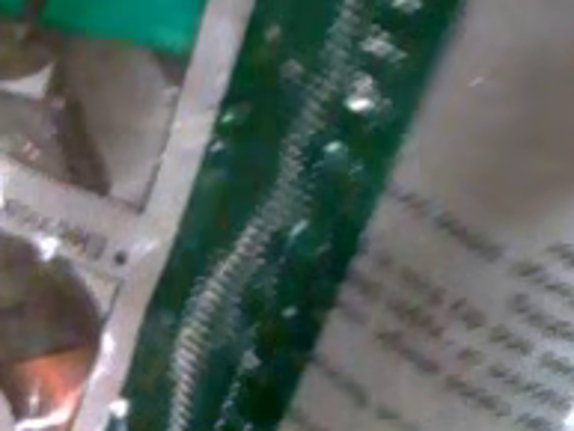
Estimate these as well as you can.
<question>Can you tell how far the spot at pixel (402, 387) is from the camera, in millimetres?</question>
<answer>Depth: 106 millimetres.</answer>
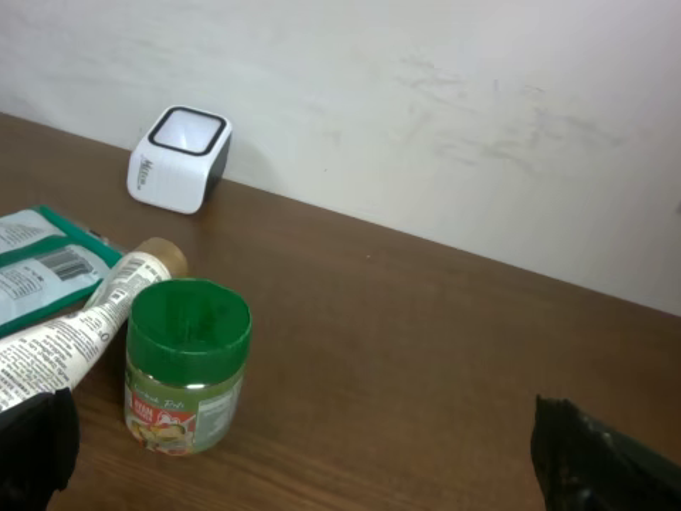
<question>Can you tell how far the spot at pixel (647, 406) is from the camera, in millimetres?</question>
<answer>Depth: 449 millimetres.</answer>
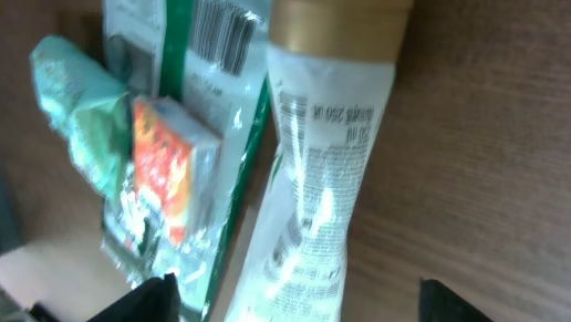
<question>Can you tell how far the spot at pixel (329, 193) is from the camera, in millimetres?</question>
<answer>Depth: 125 millimetres.</answer>
